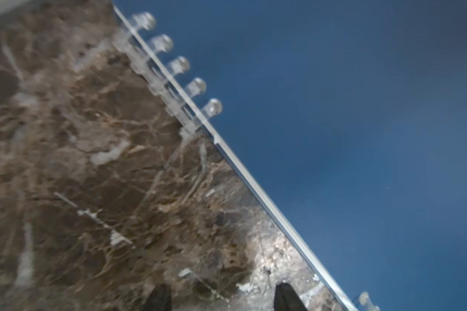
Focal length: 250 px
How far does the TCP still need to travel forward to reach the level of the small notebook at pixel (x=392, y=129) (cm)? Approx. 4.7 cm.
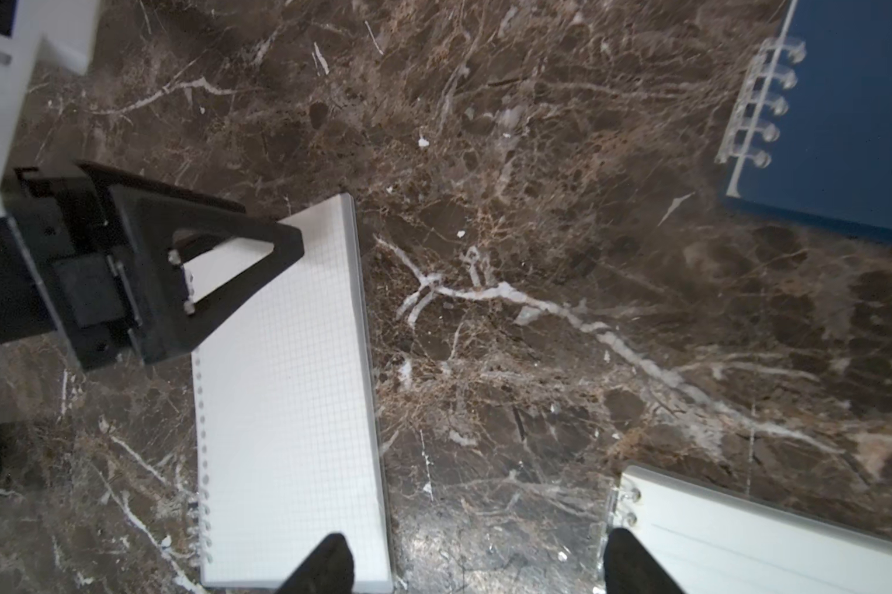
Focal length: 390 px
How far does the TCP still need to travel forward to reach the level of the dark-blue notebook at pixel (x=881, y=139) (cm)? Approx. 8.9 cm.
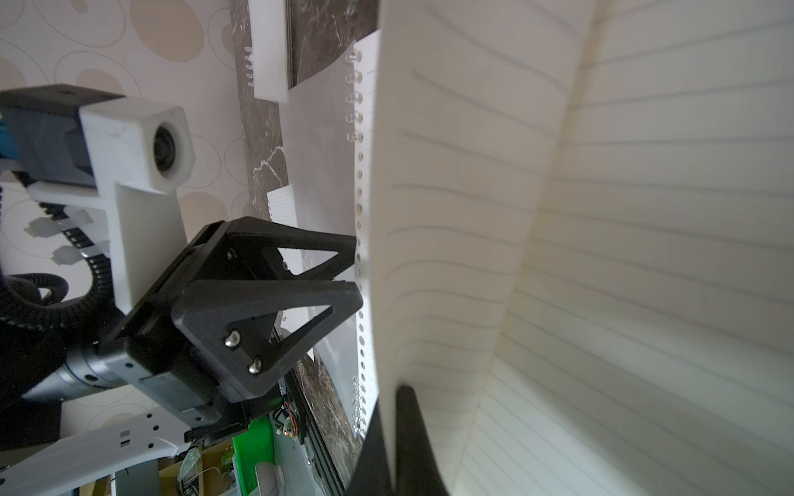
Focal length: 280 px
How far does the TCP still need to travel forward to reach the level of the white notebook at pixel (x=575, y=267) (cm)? Approx. 0.8 cm.
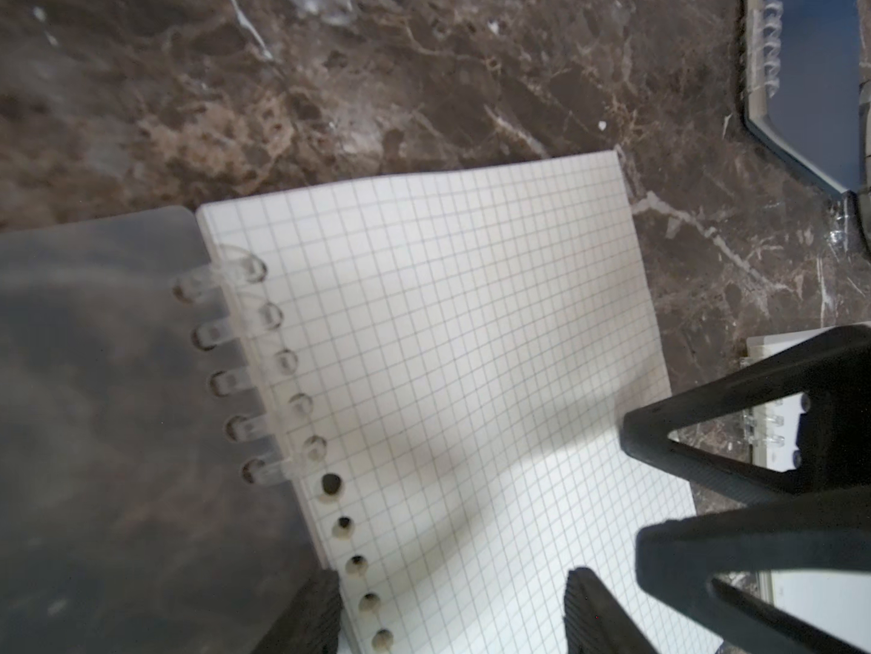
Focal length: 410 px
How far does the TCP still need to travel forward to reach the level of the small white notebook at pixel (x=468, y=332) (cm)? Approx. 4.9 cm.
